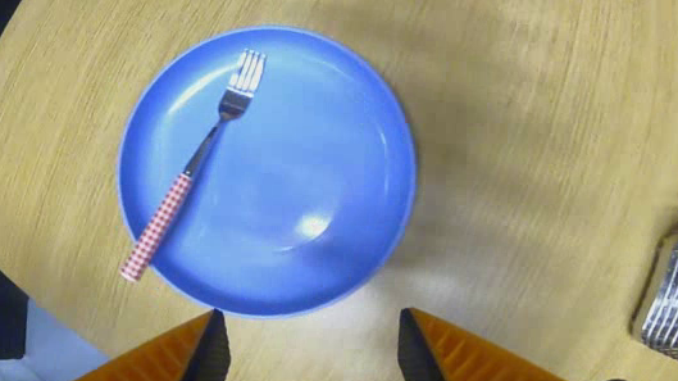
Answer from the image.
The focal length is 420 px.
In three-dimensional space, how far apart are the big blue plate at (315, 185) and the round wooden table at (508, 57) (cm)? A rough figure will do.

17

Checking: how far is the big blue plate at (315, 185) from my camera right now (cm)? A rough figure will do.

28

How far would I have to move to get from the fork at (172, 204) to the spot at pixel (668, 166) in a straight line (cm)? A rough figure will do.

36

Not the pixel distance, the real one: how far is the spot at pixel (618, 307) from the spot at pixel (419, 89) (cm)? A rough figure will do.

24

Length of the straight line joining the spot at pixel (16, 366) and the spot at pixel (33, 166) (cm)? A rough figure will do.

151

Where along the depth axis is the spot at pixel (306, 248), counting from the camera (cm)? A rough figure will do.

28

